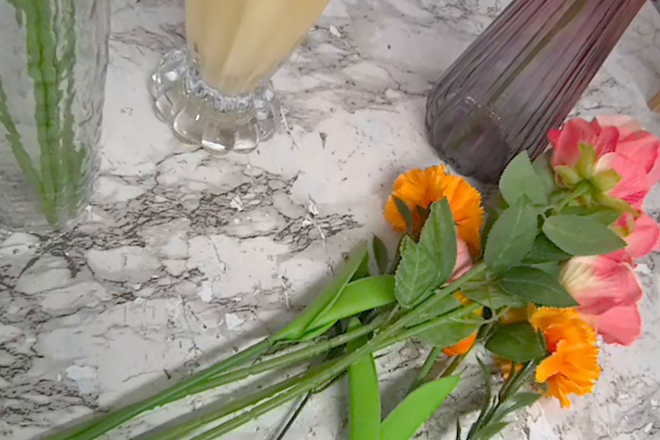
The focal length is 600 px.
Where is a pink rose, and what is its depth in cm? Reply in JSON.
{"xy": [605, 151], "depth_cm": 42.5}
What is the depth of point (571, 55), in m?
0.411
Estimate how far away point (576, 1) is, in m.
0.388
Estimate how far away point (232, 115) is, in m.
0.415
